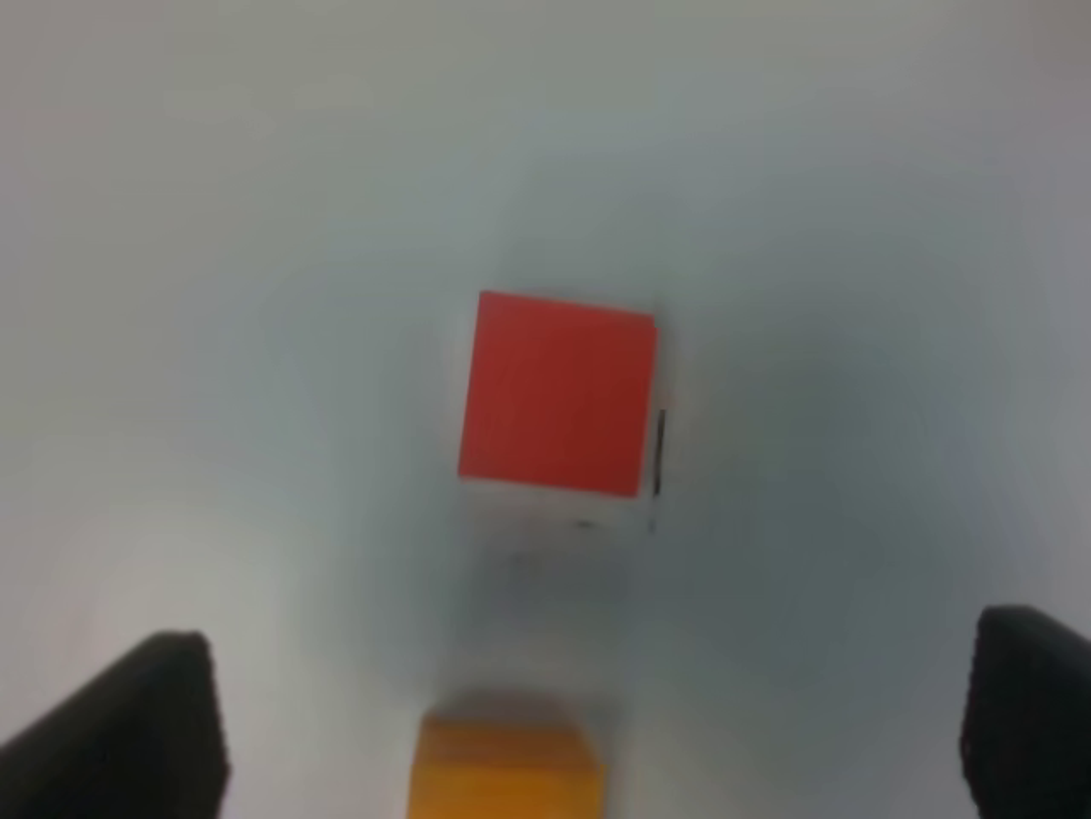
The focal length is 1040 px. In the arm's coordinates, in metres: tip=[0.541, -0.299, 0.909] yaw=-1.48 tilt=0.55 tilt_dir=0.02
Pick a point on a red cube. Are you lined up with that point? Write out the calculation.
Red cube: at (558, 371)
Going straight down, the gripper lands at: (513, 616)
Error right in the picture ≈ 0.008 m
Error up in the picture ≈ 0.054 m
Picture right, in the arm's axes = (cos(yaw), sin(yaw)) = (cos(-1.48), sin(-1.48)) = (0.091, -0.996)
Picture up, in the arm's axes = (-sin(yaw), cos(yaw)) = (0.996, 0.091)
Move = error right × picture right + error up × picture up = 0.008 × (0.091, -0.996) + 0.054 × (0.996, 0.091) = (0.055, -0.003) m
Target = tip + move = (0.541, -0.299) + (0.055, -0.003) = (0.596, -0.302) m
Distance to move = √(0.055² + (-0.003)²) = 0.055 m
Lined up (within 0.02 m)? 0.055 ≥ 0.02, so no
